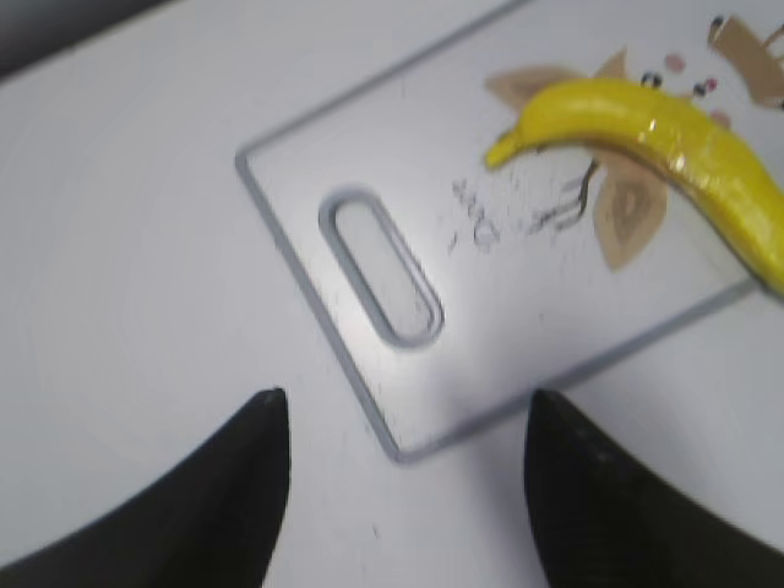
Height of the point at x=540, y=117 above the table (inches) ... 1
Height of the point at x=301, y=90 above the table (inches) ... 0
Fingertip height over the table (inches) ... 9
